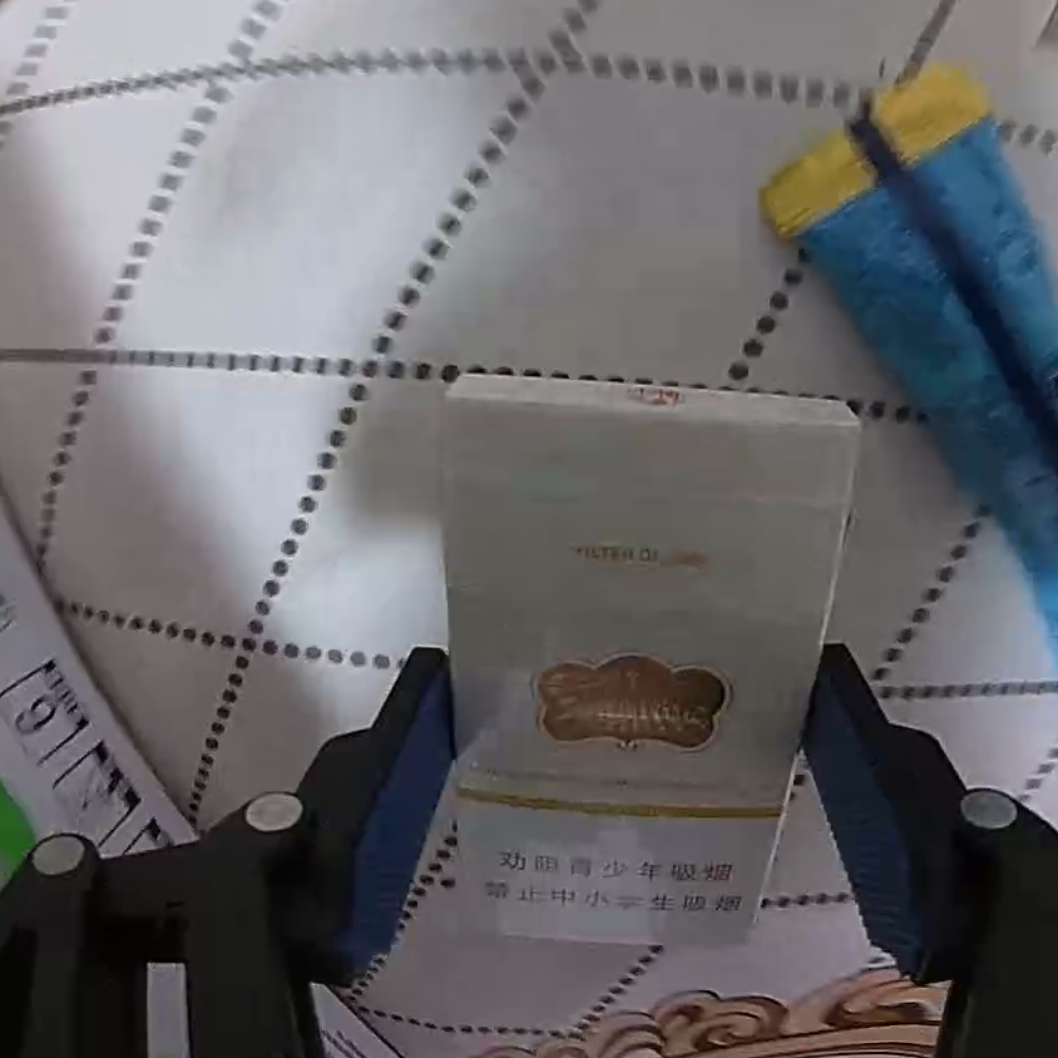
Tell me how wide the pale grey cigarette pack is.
about 5.3 centimeters
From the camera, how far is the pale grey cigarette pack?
about 10.4 centimeters
